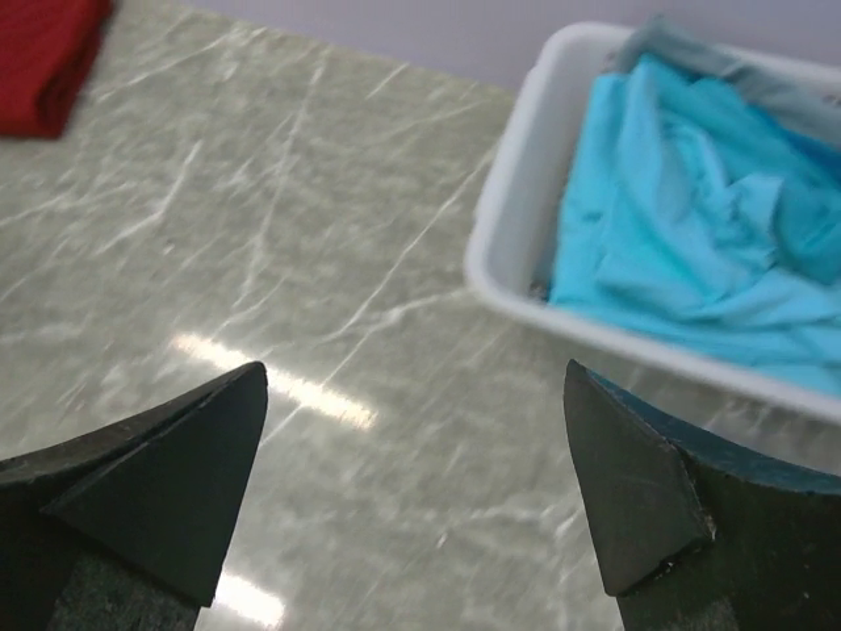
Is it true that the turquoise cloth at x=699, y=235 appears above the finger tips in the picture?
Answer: Yes.
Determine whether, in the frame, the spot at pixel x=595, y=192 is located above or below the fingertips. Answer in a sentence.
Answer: In the frame, the spot at pixel x=595, y=192 is above the fingertips.
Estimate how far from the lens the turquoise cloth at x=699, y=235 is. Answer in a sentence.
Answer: The camera's distance to the turquoise cloth at x=699, y=235 comes out to 36.4 cm.
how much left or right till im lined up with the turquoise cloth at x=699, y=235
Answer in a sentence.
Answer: The horizontal offset in the image from the tool tip to the turquoise cloth at x=699, y=235 is 19.4 cm right.
